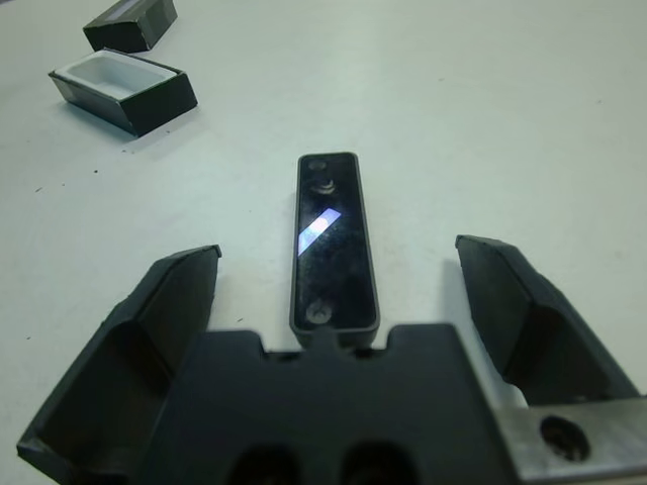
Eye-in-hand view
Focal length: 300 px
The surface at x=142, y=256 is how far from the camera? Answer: 13.3 centimetres
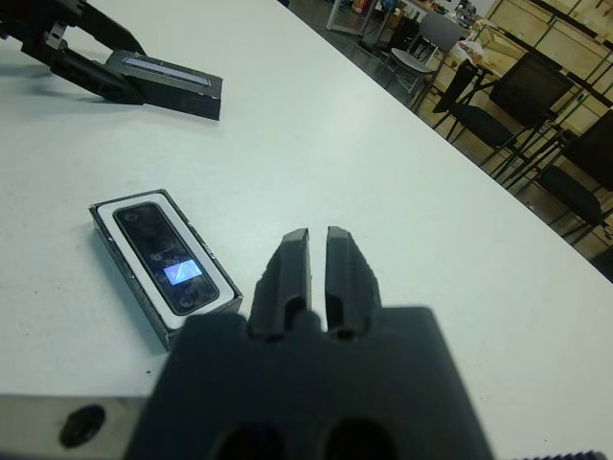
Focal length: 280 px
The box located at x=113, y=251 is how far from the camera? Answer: 17.2 centimetres
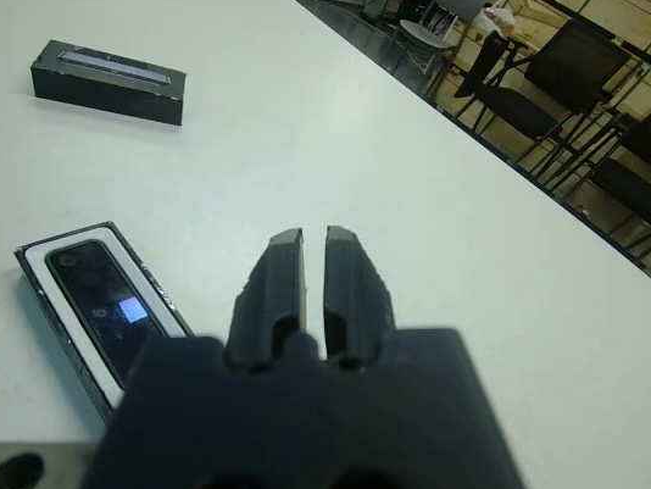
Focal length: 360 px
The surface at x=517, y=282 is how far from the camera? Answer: 36.1 centimetres
